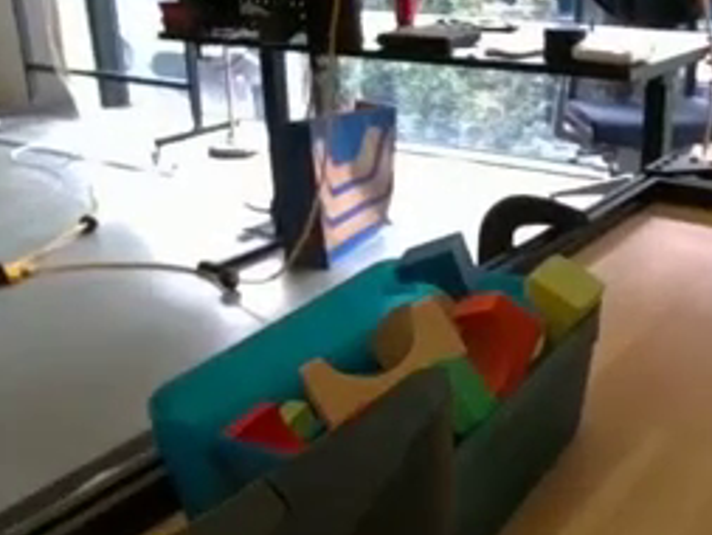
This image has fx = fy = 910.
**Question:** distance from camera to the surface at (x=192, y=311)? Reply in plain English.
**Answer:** That's 2.89 m.

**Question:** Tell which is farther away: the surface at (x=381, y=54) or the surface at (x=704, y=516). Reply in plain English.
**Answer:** My answer is the surface at (x=381, y=54).

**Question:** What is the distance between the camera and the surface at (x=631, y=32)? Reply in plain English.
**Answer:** The surface at (x=631, y=32) sits about 2.39 m away.

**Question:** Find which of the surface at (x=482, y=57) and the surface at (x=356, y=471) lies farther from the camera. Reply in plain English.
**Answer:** My answer is the surface at (x=482, y=57).

